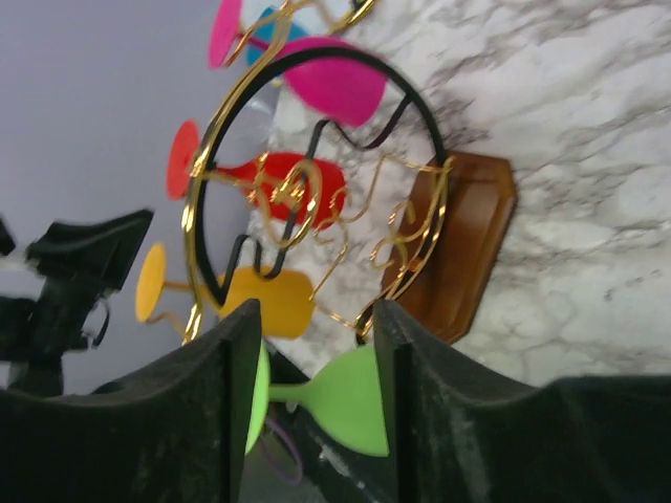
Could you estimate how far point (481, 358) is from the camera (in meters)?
0.412

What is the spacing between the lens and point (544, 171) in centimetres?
38.8

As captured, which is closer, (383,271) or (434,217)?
(434,217)

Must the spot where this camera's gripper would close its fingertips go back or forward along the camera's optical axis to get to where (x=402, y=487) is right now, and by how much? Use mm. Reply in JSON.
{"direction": "back", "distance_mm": 51}

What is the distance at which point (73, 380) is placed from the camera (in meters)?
0.809

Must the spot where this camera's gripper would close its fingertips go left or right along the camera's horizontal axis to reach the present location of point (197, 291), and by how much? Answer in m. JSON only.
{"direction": "left", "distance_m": 0.098}

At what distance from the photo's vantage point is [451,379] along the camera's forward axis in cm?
7.4

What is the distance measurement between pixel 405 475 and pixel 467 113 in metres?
0.453

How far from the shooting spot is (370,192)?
57.8cm

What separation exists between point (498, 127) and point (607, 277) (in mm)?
191

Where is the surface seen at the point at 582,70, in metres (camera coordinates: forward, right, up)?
(0.374, 0.225, 0.168)

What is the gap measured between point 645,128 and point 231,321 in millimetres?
369

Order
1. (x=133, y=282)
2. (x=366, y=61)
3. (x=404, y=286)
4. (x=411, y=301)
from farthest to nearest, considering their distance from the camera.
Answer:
1. (x=133, y=282)
2. (x=411, y=301)
3. (x=404, y=286)
4. (x=366, y=61)

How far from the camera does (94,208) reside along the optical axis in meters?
0.762

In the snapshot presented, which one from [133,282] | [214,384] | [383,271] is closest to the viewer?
[214,384]

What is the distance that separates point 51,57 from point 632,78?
81.9cm

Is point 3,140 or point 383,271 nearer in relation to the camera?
point 383,271

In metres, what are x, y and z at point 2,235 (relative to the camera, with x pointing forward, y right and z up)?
(0.448, -0.369, 0.020)

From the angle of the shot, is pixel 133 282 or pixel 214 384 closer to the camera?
pixel 214 384

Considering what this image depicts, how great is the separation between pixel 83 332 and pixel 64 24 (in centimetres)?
52.3

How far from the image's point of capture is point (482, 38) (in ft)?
1.540

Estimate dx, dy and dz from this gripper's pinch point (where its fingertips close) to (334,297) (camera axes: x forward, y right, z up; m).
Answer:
(0.466, 0.003, -0.047)

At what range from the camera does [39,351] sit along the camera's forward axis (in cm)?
48.7

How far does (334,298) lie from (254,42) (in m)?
0.359

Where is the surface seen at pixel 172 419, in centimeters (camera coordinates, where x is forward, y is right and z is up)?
(6.4, -2.6, -2.6)

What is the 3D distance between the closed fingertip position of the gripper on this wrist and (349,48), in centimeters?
25.8

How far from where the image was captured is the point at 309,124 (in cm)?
74.6
